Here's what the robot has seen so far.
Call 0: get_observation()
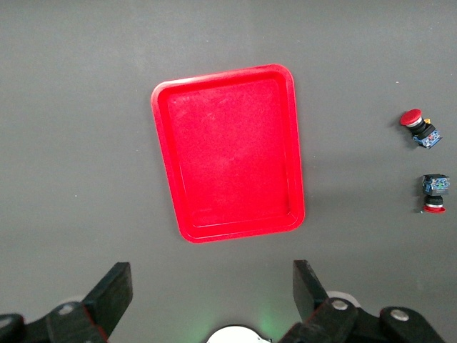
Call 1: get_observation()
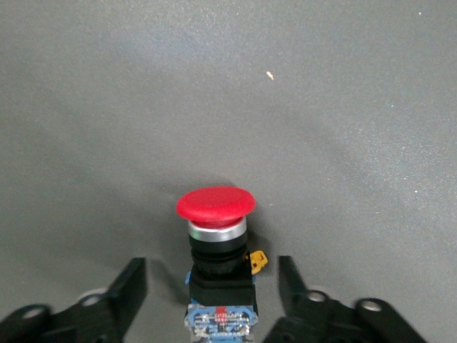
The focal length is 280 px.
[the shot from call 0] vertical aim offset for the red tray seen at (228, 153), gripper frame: up by 6.9 cm
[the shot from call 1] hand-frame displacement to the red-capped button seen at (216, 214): right by 0.4 cm, up by 4.7 cm and back by 3.4 cm
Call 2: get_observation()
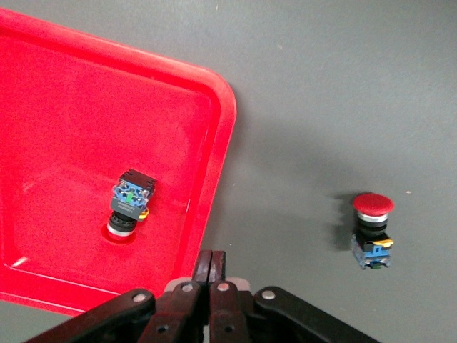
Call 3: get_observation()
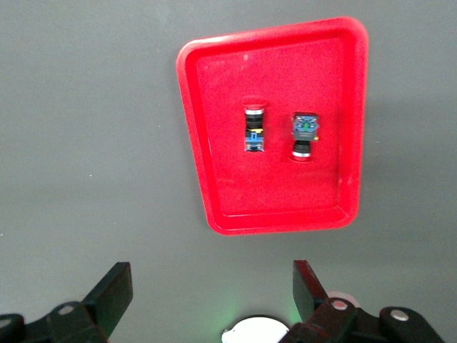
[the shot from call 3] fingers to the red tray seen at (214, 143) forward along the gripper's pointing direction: 31.9 cm
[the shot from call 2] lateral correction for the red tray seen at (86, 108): left
